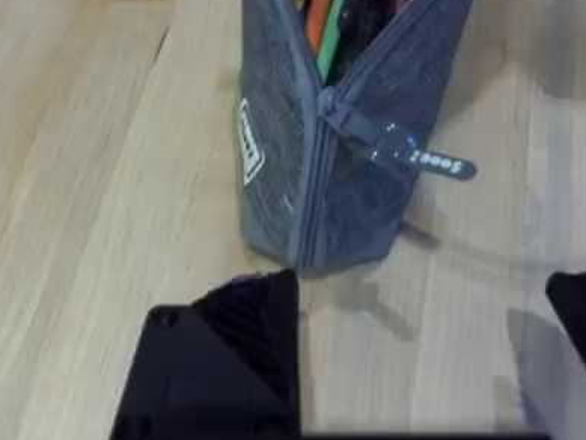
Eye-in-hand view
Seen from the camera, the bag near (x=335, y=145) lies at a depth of 9 inches.
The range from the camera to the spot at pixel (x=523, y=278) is 10 inches.
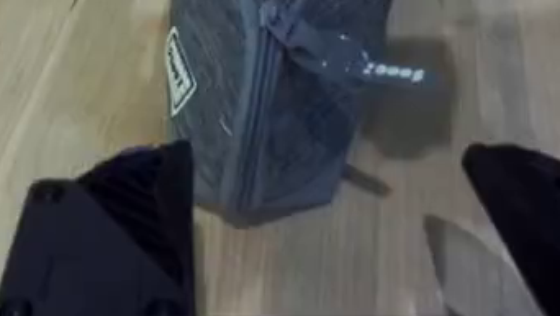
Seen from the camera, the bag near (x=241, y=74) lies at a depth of 9 inches.
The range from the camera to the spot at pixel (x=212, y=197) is 10 inches.
